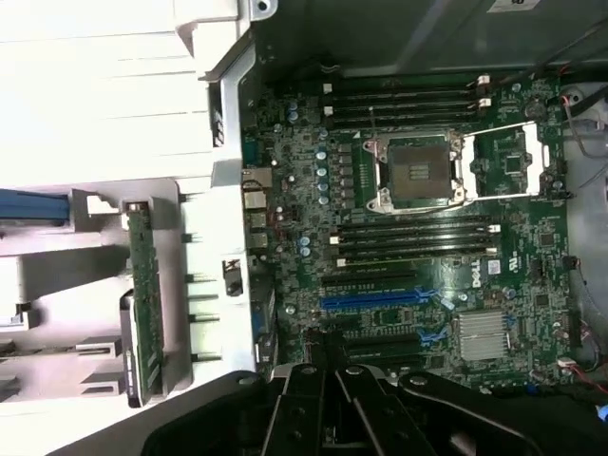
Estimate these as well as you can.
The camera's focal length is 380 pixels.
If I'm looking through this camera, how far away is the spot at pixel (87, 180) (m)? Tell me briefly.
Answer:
The camera is 0.364m from the spot at pixel (87, 180).
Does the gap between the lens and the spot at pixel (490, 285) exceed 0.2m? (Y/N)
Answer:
Y
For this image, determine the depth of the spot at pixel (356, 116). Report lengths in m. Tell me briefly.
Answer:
The spot at pixel (356, 116) sits about 0.345m away.
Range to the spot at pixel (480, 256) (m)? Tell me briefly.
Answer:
About 0.353m from the camera.
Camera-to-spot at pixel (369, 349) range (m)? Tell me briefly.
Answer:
The depth is 0.352m.
